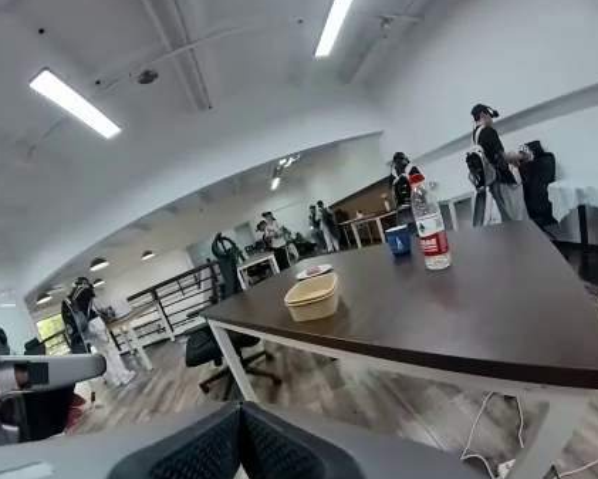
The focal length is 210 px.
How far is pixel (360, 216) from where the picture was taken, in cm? Somewhere near 521.8 cm.
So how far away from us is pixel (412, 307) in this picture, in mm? Roughly 375 mm from the viewpoint.
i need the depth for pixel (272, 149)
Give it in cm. It's about 338.5 cm away.
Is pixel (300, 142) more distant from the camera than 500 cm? No.
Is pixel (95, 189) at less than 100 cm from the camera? No.
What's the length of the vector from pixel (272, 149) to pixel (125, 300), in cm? Estimated: 309.1 cm.
